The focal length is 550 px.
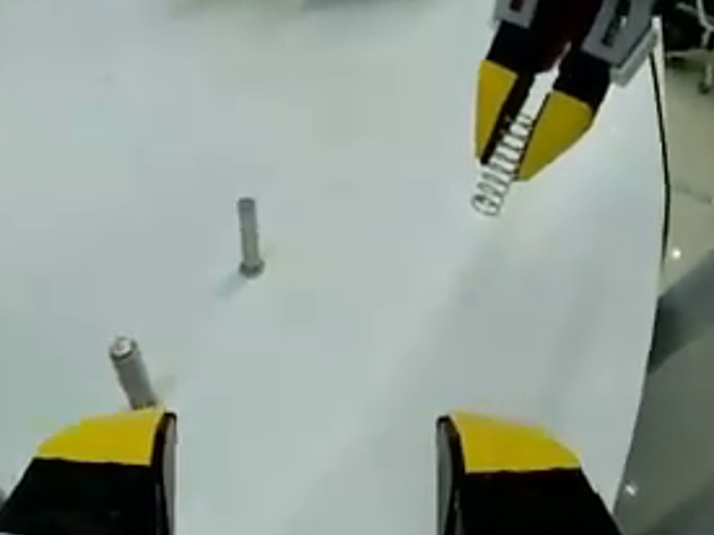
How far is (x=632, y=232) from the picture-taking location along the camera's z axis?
1.383 ft

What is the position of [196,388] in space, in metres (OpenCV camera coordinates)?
(-0.091, 0.072, 0.303)

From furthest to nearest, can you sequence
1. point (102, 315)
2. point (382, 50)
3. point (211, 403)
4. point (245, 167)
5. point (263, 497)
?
point (382, 50), point (245, 167), point (102, 315), point (211, 403), point (263, 497)

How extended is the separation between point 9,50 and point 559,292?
776mm

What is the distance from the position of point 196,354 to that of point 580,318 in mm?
251

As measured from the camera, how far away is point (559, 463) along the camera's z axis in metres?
0.089

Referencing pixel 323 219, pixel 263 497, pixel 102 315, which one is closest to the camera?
pixel 263 497

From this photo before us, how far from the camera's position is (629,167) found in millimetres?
493

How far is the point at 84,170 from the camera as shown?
441mm

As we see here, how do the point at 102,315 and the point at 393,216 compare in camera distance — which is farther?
the point at 393,216

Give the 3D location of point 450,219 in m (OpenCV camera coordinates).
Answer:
(0.073, -0.036, 0.424)

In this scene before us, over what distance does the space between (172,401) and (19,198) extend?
25.4cm

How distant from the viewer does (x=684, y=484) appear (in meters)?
0.293

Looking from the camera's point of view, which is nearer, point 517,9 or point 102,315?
point 517,9

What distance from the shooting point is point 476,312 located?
35.7 centimetres

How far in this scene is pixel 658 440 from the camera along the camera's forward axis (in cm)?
33.2

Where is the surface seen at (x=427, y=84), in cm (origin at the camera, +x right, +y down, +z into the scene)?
(8.1, -20.4, 59.1)

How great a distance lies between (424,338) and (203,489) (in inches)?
6.29

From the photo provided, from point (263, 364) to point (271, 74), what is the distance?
0.391 metres

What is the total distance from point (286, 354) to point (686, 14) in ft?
11.214

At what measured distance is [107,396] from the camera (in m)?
0.292

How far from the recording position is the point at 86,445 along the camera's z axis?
89 millimetres

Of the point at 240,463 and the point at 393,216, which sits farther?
the point at 393,216
